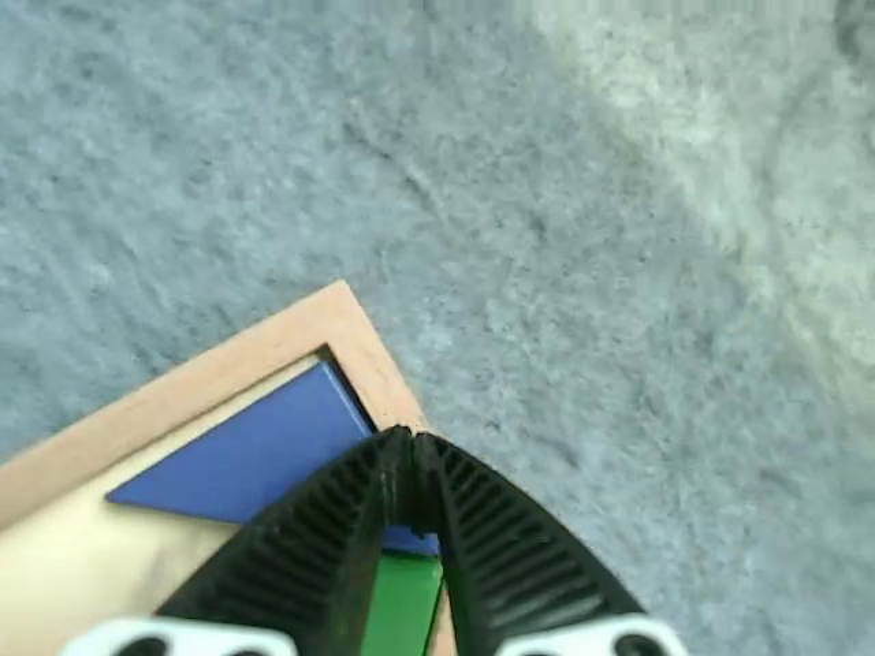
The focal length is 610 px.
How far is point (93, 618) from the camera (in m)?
0.118
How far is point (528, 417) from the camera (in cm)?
14.1
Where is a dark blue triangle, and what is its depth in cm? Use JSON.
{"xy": [253, 458], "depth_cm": 12.2}
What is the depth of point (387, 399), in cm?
12.7
